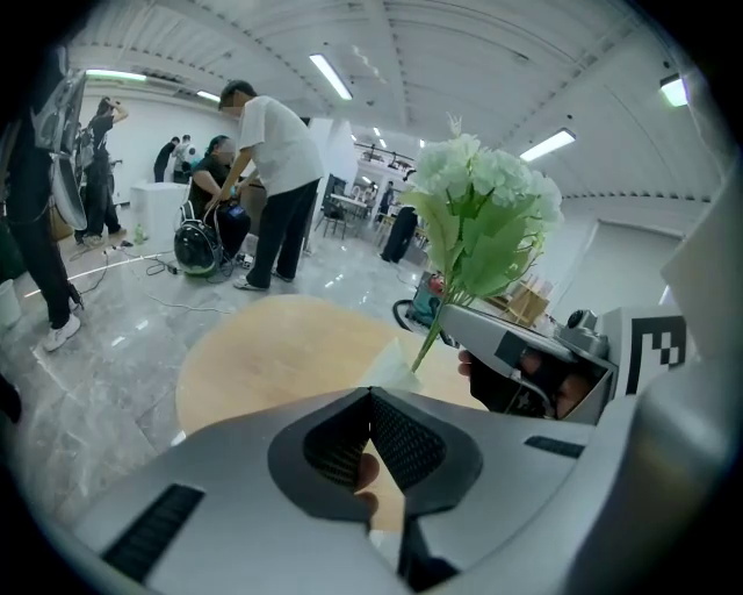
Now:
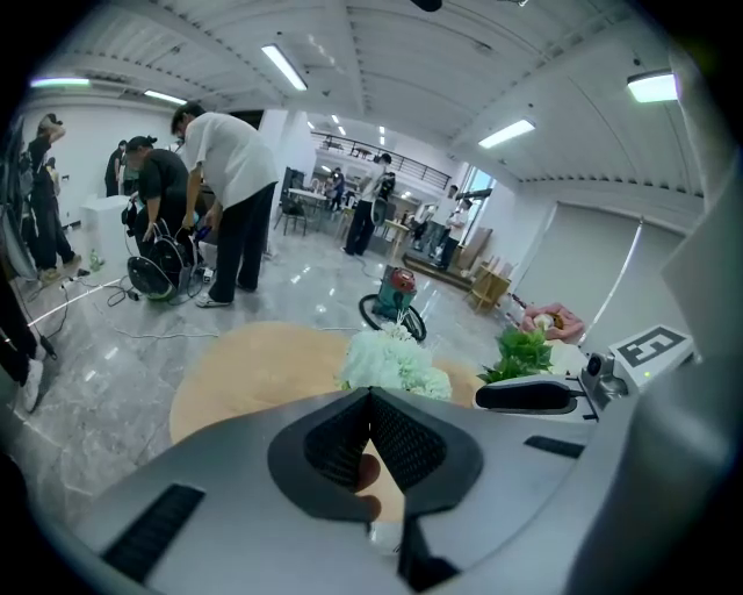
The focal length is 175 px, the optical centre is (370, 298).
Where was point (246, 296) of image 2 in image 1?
[283, 285]
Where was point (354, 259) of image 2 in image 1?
[390, 266]
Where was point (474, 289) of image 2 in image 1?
[510, 308]
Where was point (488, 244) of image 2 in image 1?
[527, 262]
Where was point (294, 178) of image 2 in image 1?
[336, 185]
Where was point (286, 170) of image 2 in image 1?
[329, 176]
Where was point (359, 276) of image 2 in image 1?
[394, 281]
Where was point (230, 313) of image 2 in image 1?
[266, 297]
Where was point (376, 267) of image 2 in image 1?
[411, 276]
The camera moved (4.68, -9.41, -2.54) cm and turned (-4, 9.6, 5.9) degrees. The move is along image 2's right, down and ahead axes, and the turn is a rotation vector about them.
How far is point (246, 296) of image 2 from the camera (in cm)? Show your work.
In image 1: (283, 285)
Lens distortion: too large to triangulate
Depth by eye ≈ 126.3 cm
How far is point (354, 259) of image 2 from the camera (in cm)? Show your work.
In image 1: (390, 266)
Lens distortion: small
Without the rotation = (390, 266) rotated by (4, -9.6, -5.9) degrees = (357, 253)
Parallax in y = 253 - 259 = -6 px, too small to triangulate
Depth by eye ≈ 283.6 cm
